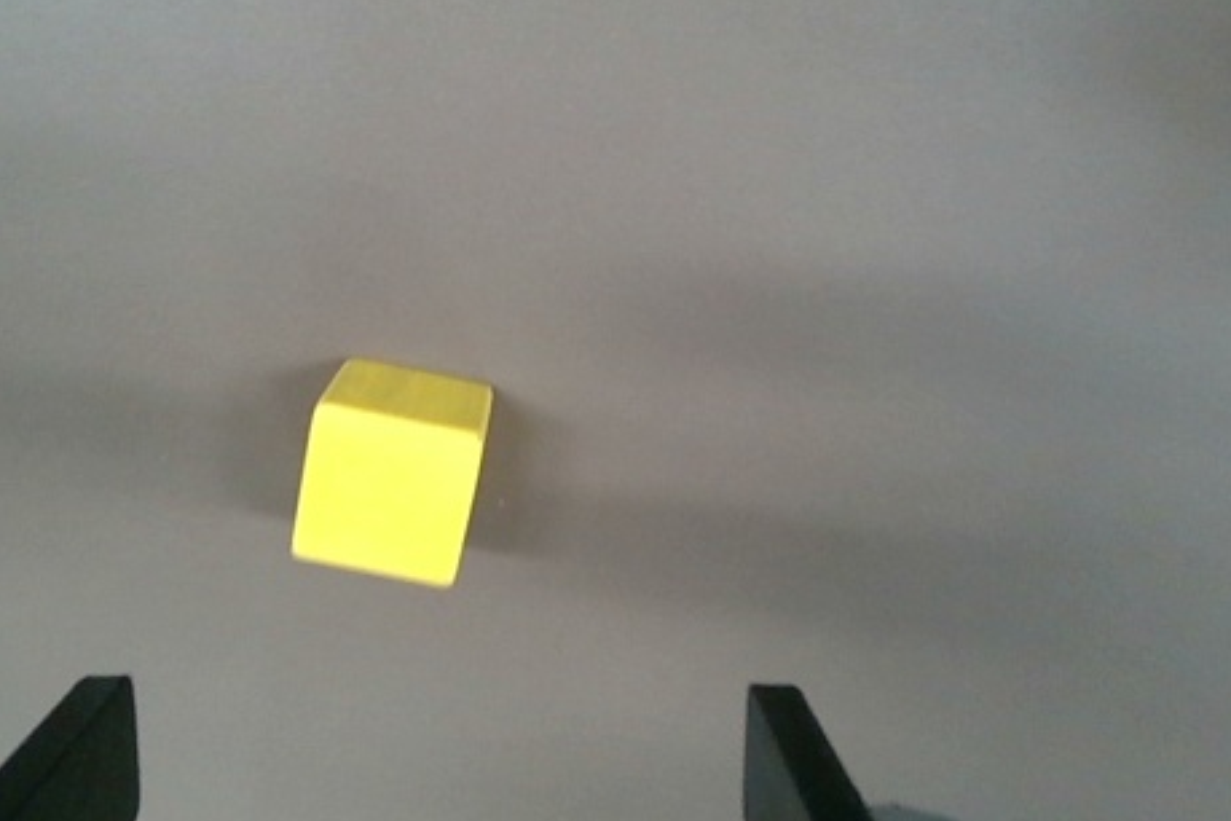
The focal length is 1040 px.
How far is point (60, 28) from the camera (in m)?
0.318
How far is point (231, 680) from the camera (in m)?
0.376
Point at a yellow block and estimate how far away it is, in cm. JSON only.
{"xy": [395, 433], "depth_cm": 29.7}
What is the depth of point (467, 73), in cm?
31.8
